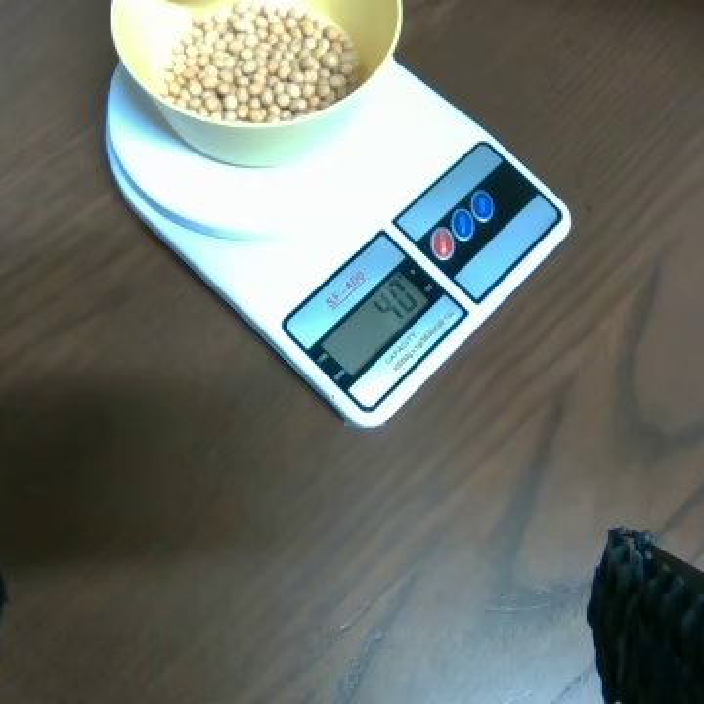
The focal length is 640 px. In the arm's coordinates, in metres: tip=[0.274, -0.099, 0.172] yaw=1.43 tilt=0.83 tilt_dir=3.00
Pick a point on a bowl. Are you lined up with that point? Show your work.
Bowl: pixel (272, 137)
Spot straight below the gripper: (300, 593)
Gap right in the image ≈ -0.012 m
Gap up in the image ≈ 0.167 m
Image right, in the arm's axes = (cos(yaw), sin(yaw)) = (cos(1.43), sin(1.43)) = (0.140, 0.990)
Image up, in the arm's axes = (-sin(yaw), cos(yaw)) = (-0.990, 0.140)
Move = gap right × image right + gap up × image up = -0.012 × (0.140, 0.990) + 0.167 × (-0.990, 0.140) = (-0.167, 0.012) m
New position = tip + move = (0.274, -0.099) + (-0.167, 0.012) = (0.107, -0.087) m
Length of the move = √((-0.167)² + 0.012²) = 0.167 m
Lined up (within 0.02 m)? 0.167 ≥ 0.02, so no
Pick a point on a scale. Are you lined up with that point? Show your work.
Scale: pixel (368, 245)
Spot straight below the gripper: (300, 593)
Gap right in the image ≈ 0.030 m
Gap up in the image ≈ 0.149 m
Image right, in the arm's axes = (cos(yaw), sin(yaw)) = (cos(1.43), sin(1.43)) = (0.140, 0.990)
Image up, in the arm's axes = (-sin(yaw), cos(yaw)) = (-0.990, 0.140)
Move = gap right × image right + gap up × image up = 0.030 × (0.140, 0.990) + 0.149 × (-0.990, 0.140) = (-0.143, 0.051) m
New position = tip + move = (0.274, -0.099) + (-0.143, 0.051) = (0.131, -0.048) m
Length of the move = √((-0.143)² + 0.051²) = 0.152 m
Lined up (within 0.02 m)? 0.152 ≥ 0.02, so no
